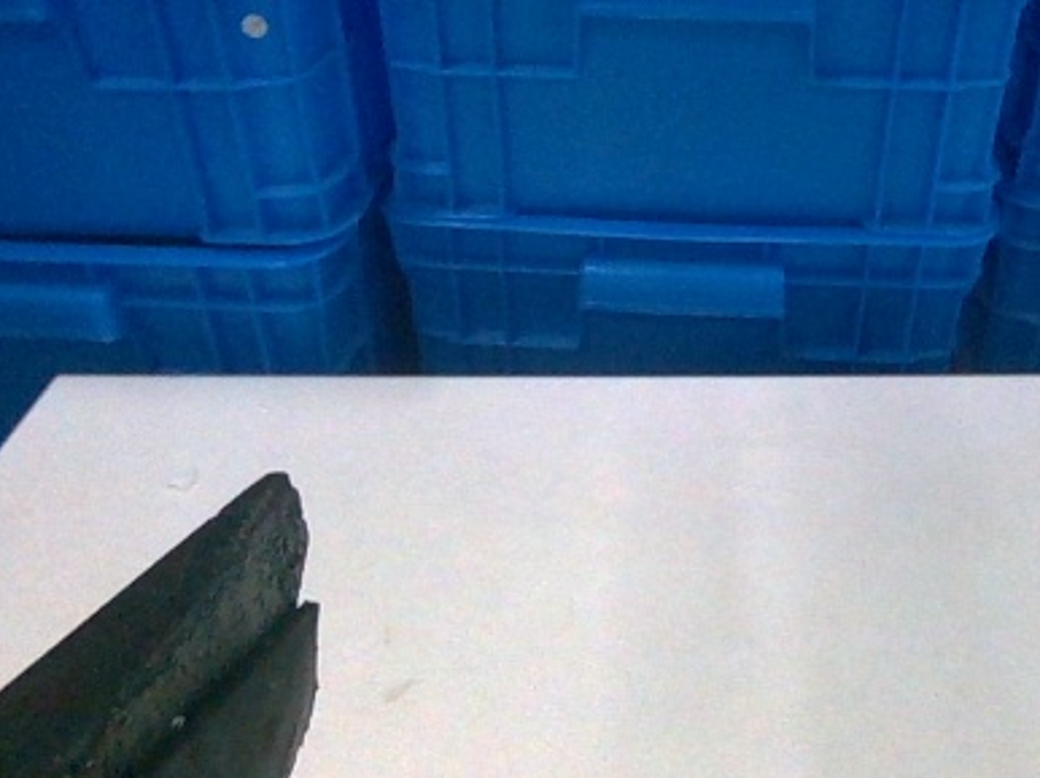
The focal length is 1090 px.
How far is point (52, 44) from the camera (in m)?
0.466
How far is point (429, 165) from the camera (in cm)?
53.4
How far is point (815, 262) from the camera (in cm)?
54.8
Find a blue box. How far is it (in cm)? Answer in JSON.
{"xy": [742, 60], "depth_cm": 49.5}
